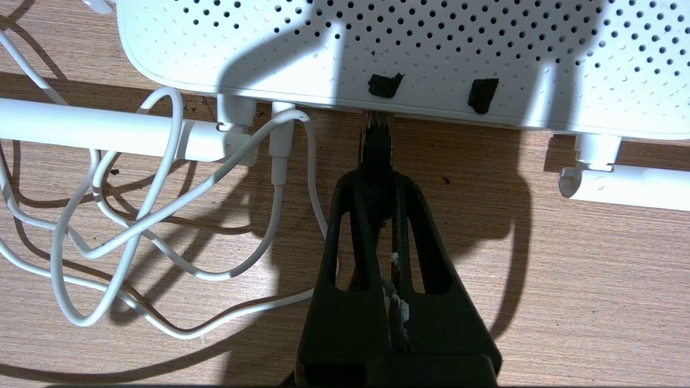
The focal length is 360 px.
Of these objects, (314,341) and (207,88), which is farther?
(207,88)

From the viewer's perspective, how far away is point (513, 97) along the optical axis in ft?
0.375

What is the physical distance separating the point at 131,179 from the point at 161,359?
80 millimetres

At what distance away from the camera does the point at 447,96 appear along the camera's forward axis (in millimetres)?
116

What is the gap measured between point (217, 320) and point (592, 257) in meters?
0.161

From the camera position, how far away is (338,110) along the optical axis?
0.473ft

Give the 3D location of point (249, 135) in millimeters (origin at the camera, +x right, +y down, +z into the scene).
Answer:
(-35, -22, 135)

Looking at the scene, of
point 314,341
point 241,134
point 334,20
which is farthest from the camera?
point 241,134

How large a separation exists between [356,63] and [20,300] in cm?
17.6

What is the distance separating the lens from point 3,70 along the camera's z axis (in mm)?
146

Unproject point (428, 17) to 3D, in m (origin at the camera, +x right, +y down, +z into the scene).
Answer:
(0.026, -0.054, 0.110)

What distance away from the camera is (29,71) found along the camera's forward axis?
5.39 inches

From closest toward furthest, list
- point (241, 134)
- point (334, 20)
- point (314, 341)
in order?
point (314, 341)
point (334, 20)
point (241, 134)

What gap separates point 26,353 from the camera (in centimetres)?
16.0

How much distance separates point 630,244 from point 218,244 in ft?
0.567

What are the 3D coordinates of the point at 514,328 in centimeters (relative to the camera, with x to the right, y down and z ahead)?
(7.3, 5.8, 15.4)

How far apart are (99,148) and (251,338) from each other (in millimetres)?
98

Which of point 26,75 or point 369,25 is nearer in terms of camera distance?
point 369,25

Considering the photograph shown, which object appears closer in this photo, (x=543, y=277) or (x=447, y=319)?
(x=447, y=319)

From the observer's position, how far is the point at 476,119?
11.8 centimetres

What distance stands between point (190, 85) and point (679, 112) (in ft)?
0.519

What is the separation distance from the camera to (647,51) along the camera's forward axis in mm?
109

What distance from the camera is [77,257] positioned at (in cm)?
15.4
